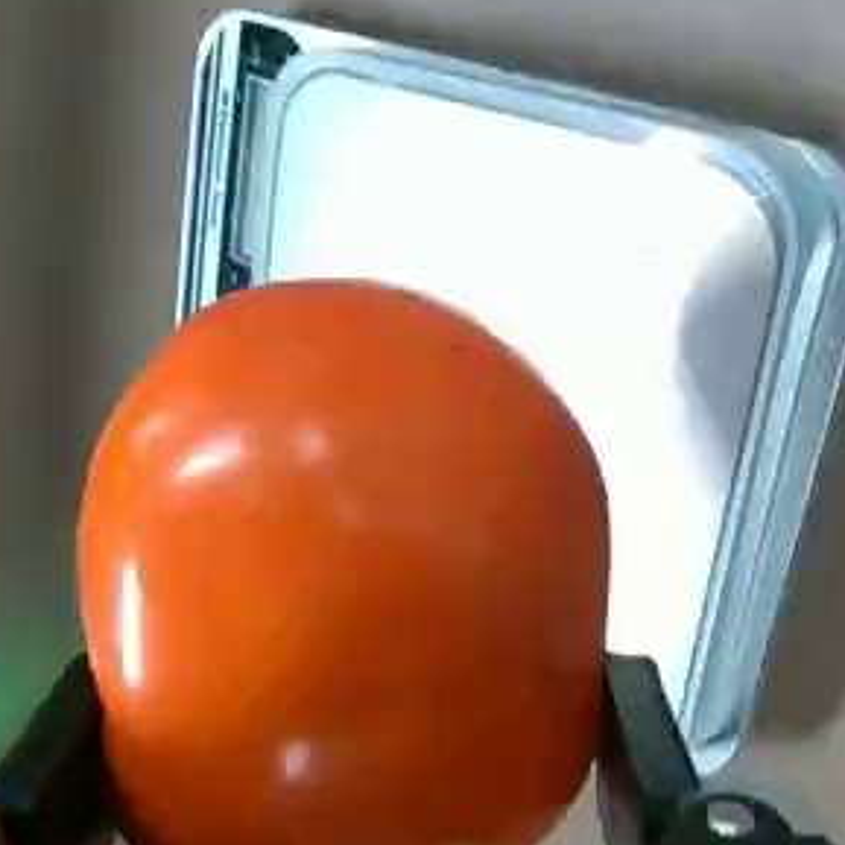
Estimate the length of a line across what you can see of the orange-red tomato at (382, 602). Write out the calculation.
Actual size ≈ 6.4 cm
Endpoints: (83, 602), (603, 602)
Apparent size = 603 - 83 = 520 px
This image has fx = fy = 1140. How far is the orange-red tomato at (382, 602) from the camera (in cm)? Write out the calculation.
Depth = focal length * actual size / apparent size = 1140 * 6.4 / 520 = 14.0 cm
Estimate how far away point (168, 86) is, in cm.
37.4
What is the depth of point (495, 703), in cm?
13.2
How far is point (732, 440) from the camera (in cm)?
22.4
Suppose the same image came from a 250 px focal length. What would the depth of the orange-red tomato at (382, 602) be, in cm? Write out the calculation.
Depth = focal length * actual size / apparent size = 250 * 6.4 / 520 = 3.1 cm
